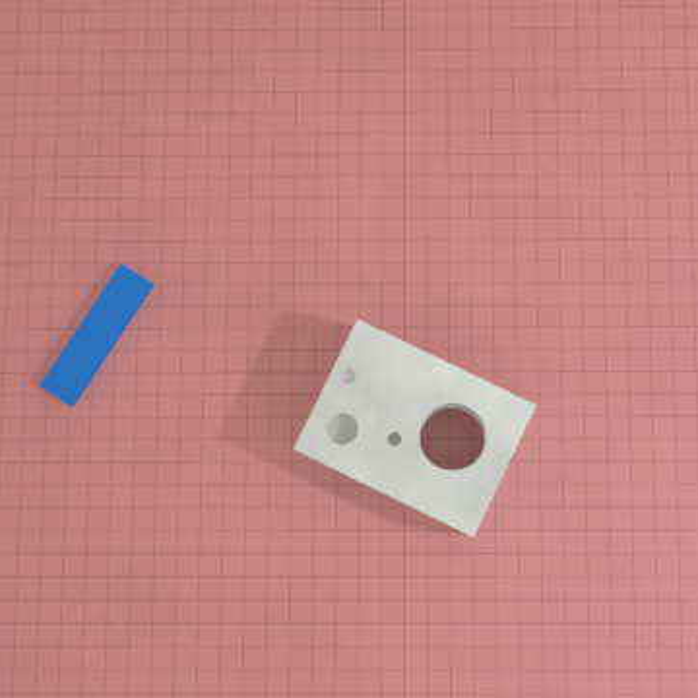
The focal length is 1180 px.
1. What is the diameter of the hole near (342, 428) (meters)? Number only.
0.017
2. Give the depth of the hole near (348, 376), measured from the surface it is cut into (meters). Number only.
0.004
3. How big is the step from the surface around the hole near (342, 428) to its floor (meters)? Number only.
0.007
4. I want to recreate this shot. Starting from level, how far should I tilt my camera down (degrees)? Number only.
82
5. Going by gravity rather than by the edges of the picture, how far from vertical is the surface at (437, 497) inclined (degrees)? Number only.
90
